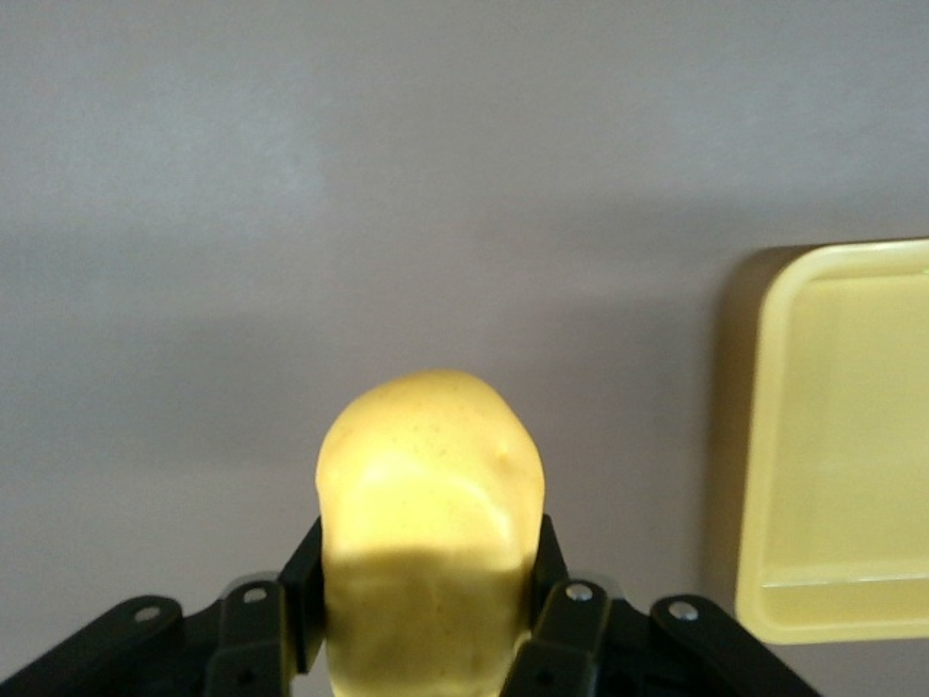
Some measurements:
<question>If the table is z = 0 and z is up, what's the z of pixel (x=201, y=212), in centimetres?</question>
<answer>0.0</answer>
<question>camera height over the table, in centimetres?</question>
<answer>33.0</answer>
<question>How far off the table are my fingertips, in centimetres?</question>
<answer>18.9</answer>
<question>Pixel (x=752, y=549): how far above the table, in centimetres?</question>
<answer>1.9</answer>
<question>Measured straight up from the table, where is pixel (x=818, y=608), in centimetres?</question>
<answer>1.7</answer>
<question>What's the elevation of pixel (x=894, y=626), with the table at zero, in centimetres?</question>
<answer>2.7</answer>
